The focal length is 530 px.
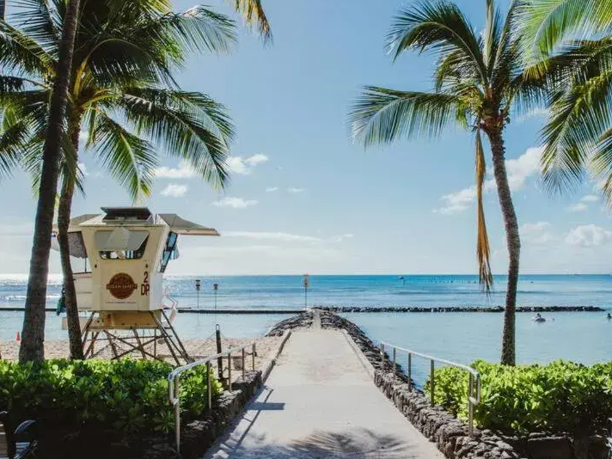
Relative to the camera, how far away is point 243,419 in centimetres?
763

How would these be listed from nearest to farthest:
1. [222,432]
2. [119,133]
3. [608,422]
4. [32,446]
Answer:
[32,446], [608,422], [222,432], [119,133]

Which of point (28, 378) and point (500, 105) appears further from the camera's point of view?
point (500, 105)

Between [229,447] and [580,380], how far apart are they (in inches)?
159

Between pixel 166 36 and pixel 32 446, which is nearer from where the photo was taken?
pixel 32 446

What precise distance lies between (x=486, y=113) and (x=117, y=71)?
22.3ft

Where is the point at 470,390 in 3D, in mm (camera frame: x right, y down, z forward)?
(1767, 1730, 5635)

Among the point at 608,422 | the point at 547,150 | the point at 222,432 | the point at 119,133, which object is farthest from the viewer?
the point at 119,133

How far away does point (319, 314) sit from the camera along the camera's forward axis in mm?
38405

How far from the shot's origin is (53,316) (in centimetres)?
5343

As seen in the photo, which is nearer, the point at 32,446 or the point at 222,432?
the point at 32,446

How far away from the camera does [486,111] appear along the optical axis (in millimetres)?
10056

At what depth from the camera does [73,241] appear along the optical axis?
13.2m

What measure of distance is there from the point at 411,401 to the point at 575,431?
8.04 feet

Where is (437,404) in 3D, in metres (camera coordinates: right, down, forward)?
(1.90, 2.51, 7.55)

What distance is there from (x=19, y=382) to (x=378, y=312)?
53.0 m

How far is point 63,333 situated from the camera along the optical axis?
110ft

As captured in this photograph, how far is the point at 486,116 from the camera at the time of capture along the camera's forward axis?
33.0 ft

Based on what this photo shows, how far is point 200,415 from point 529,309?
55.8 meters

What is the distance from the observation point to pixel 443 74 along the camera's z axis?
1061cm

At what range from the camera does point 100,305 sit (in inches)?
494

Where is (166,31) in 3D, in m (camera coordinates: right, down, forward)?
(-2.58, -3.67, 10.12)

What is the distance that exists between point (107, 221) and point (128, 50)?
4.91 m
